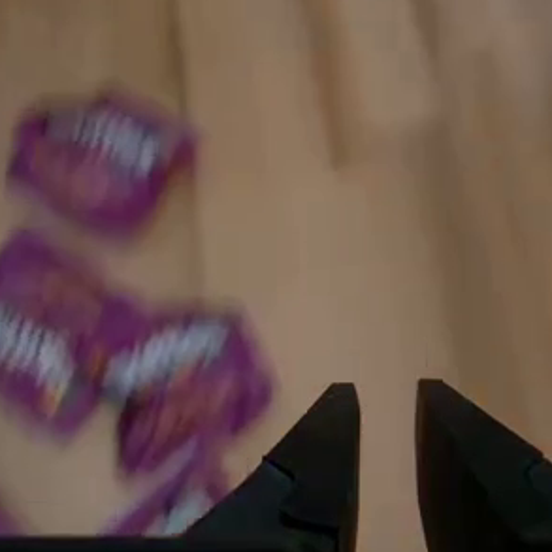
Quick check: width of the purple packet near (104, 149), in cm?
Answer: 8.1
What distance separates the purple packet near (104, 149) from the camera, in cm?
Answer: 29.6
